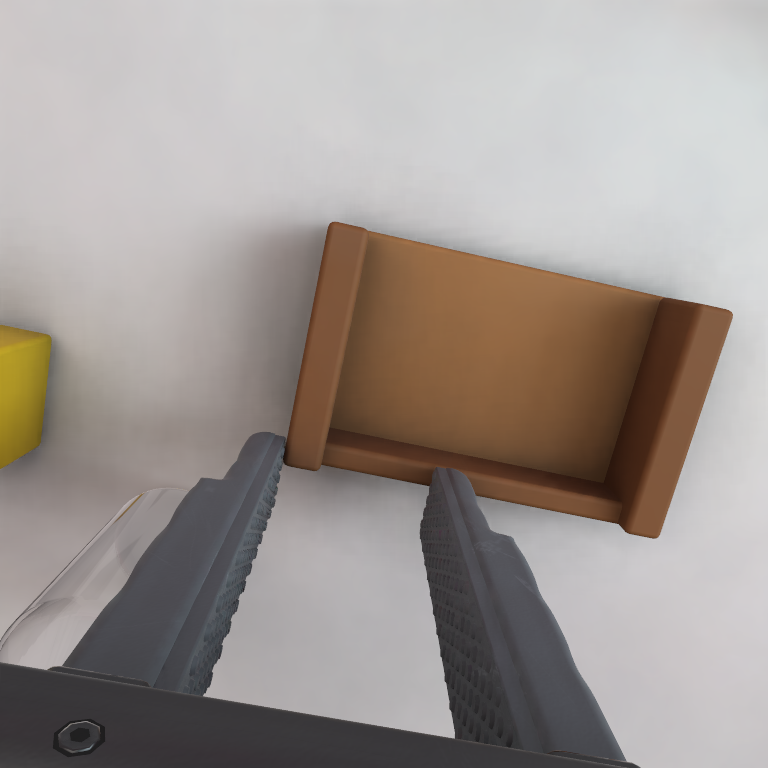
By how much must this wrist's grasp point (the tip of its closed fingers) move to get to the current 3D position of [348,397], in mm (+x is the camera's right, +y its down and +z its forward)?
(-3, -28, 14)

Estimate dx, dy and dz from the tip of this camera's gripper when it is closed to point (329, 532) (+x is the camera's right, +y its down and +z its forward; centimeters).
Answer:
(-1.1, 2.3, 3.4)

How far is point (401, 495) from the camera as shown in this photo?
237 mm

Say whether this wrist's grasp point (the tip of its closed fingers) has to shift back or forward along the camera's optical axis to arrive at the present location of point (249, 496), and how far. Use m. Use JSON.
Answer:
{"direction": "back", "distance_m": 0.054}

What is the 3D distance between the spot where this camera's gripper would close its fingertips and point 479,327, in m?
0.068

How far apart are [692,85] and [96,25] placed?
0.633 feet

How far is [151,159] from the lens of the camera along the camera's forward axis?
0.209 m

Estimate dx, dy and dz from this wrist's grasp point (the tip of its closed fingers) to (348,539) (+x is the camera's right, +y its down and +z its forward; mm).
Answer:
(-4, 26, 35)

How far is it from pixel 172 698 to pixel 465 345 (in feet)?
0.533

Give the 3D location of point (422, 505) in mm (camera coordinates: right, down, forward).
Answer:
(14, 46, 238)

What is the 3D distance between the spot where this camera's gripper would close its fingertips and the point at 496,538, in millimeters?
61

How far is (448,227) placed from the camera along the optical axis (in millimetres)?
216

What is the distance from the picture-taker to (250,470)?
16.6 centimetres

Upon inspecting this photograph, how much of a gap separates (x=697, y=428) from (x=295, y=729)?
0.679 ft

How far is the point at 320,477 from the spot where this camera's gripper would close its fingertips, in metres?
0.032

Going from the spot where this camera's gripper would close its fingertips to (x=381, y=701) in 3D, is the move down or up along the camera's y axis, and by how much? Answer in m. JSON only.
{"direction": "down", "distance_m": 0.095}

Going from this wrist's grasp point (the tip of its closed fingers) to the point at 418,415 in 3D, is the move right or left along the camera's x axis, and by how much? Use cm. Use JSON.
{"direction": "right", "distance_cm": 2.2}

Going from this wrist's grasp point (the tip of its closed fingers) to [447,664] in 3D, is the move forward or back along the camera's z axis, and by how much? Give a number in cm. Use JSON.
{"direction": "back", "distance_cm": 6.6}

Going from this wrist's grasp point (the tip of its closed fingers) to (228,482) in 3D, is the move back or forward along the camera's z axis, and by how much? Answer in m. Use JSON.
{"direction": "back", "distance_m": 0.050}

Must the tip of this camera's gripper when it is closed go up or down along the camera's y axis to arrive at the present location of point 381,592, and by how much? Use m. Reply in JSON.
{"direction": "down", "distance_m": 0.048}
